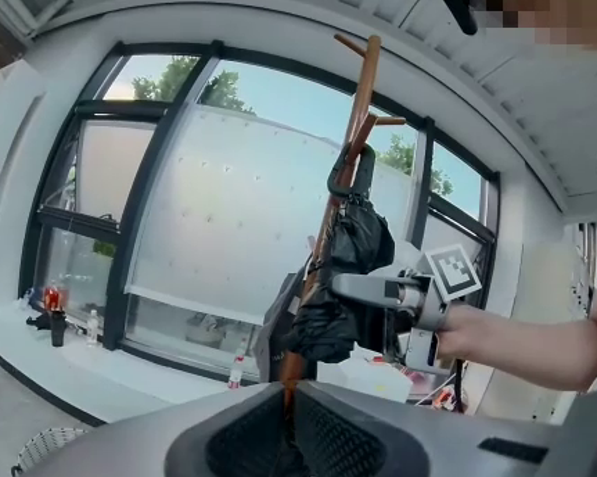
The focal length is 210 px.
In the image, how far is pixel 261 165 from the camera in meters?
1.263

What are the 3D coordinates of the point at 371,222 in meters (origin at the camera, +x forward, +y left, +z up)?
(0.258, -0.091, 0.021)

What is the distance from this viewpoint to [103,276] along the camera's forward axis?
3.348 feet

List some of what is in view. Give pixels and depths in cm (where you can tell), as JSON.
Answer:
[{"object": "rack", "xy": [360, 82]}, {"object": "umbrella", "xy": [346, 262], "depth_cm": 24.6}]

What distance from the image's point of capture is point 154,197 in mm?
1118

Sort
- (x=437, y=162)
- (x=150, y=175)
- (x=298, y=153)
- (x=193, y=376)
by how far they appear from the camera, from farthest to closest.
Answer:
(x=437, y=162) > (x=298, y=153) > (x=150, y=175) > (x=193, y=376)

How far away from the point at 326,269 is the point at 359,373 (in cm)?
55.7

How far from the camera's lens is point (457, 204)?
4.978 ft

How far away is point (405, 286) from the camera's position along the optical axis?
0.717 feet

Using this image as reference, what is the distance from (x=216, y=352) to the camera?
1.118 metres

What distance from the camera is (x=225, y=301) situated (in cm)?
112.4

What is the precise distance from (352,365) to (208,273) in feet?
2.945

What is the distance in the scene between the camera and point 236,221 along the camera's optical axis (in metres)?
1.191

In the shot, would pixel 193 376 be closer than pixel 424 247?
Yes

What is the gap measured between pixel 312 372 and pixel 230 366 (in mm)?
1110

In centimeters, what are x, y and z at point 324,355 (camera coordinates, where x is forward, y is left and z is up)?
(21.9, -3.2, -13.6)

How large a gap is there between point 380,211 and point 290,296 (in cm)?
116.0
